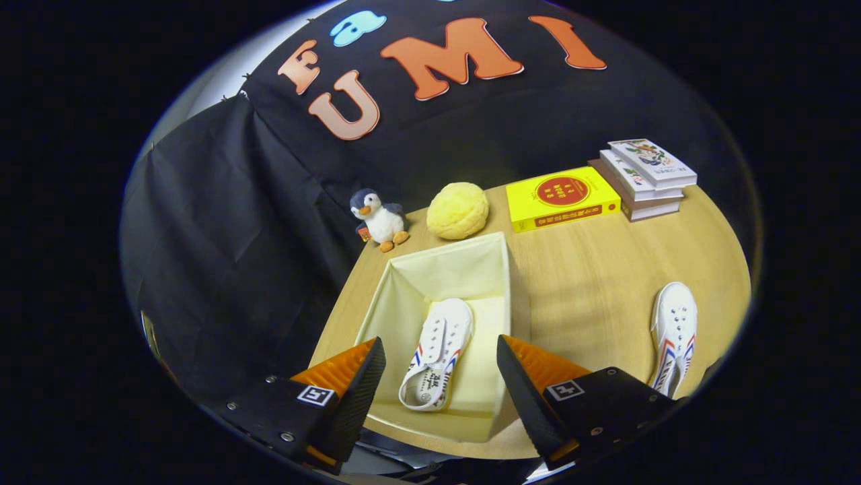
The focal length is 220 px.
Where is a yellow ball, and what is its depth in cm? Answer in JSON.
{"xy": [459, 207], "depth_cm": 49.5}
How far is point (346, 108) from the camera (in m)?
0.625
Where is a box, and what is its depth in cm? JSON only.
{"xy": [465, 270], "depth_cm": 33.3}
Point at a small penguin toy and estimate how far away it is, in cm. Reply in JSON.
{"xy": [378, 214], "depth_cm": 65.7}
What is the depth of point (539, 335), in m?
0.294
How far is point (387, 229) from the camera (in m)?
0.682
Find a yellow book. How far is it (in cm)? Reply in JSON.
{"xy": [569, 196], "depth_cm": 43.1}
